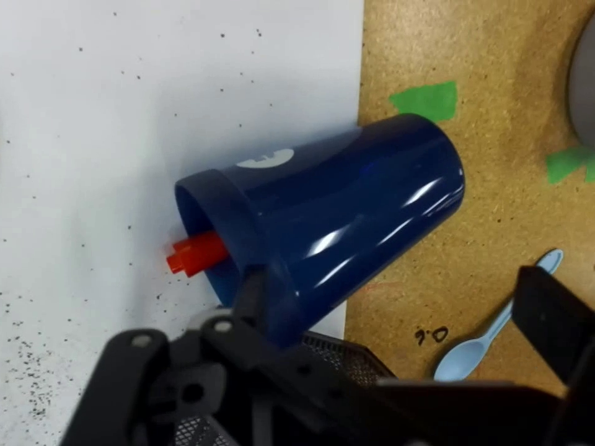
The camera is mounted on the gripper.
How much farther from the camera is the spot at column 439, row 90 than the red marker at column 198, row 253?
Approx. 2.4 inches.
Need depth of the spot at column 520, row 261 from the camera.
Approx. 13.1 inches.
What is the depth value of the blue cup at column 334, row 204?
Approx. 7.0 inches.
Which is farther from the spot the photo was taken from, the spot at column 335, row 168 or the spot at column 85, row 313?
The spot at column 85, row 313.
Determine whether the spot at column 86, row 369 is positioned at a distance of less than 20 inches from the camera. (yes/no)
Yes.
